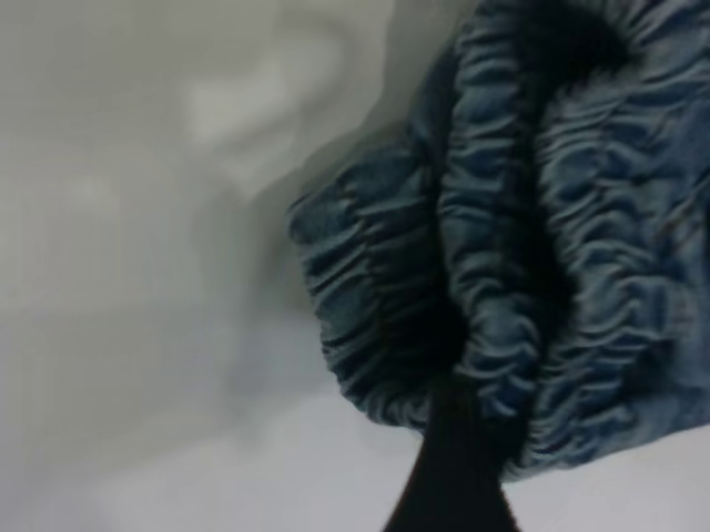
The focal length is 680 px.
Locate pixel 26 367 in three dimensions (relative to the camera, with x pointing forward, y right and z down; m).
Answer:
(0.171, -0.084, 0.023)

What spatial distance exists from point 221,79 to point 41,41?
1.69 inches

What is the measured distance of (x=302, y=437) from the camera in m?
0.20

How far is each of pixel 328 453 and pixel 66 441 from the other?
7.3cm

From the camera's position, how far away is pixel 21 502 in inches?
6.87

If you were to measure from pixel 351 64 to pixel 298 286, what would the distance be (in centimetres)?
6.5

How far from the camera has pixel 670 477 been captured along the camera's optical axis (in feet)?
0.85

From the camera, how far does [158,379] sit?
0.18m

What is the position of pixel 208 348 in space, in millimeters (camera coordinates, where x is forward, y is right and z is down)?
(187, -43, 20)

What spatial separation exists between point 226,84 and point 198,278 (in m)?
0.05

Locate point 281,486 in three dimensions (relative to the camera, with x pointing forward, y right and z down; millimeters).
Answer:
(200, -24, 62)

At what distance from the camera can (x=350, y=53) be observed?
0.19m

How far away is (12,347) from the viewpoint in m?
0.17

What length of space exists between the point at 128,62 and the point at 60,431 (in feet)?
0.31

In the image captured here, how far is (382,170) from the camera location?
0.590ft

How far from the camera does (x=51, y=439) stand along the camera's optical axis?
175 mm

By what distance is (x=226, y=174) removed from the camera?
184 mm

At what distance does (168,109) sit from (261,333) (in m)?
0.07
